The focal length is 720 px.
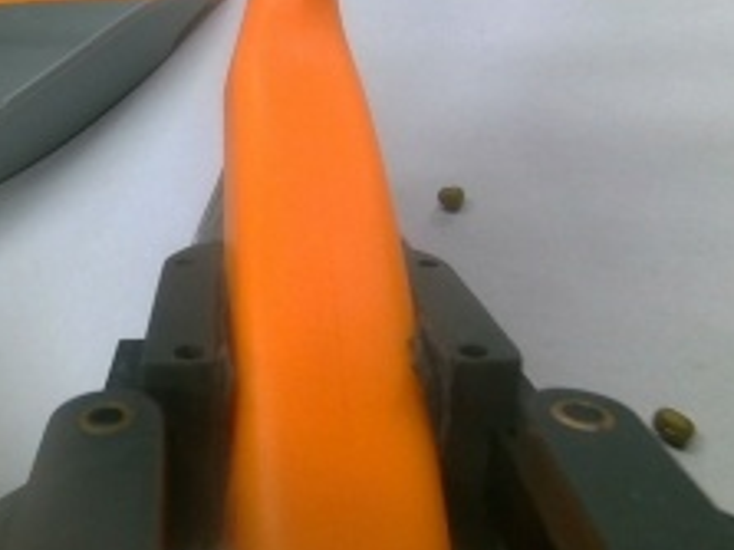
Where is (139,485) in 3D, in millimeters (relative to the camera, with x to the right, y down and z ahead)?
(-19, 18, 58)

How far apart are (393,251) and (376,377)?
1.8 centimetres

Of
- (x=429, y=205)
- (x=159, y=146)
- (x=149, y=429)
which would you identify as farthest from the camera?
(x=159, y=146)

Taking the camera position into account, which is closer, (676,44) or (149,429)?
(149,429)

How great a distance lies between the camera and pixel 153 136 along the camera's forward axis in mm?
215

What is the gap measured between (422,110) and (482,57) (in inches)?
0.80

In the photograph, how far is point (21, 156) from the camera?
0.728 ft

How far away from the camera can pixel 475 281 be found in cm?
14.5

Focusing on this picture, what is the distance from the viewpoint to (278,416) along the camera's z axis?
0.248 ft

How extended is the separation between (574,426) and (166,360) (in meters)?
0.040

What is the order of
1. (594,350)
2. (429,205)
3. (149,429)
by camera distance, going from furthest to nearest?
1. (429,205)
2. (594,350)
3. (149,429)

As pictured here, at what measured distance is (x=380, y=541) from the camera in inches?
2.71

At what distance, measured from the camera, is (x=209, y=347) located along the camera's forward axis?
7.7 centimetres

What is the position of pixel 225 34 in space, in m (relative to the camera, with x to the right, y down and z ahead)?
(-0.048, -0.081, 0.235)

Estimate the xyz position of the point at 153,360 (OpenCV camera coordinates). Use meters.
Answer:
(-0.023, 0.009, 0.074)

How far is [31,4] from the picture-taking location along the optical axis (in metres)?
0.302

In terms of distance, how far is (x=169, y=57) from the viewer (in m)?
0.240

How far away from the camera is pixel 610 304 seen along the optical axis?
0.134 meters

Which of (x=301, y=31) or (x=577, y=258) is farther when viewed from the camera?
(x=577, y=258)

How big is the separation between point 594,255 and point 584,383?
26mm

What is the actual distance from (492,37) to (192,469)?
0.480 ft
